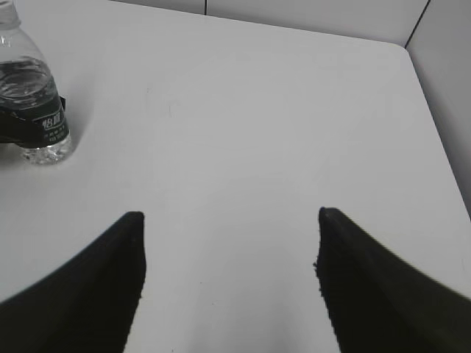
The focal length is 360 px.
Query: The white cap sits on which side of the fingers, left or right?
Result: That's left.
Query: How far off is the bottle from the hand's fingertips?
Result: About 326 mm straight-line.
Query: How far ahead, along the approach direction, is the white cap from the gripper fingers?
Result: Around 289 mm to go.
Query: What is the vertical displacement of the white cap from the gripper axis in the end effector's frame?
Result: I'd say 52 mm up.
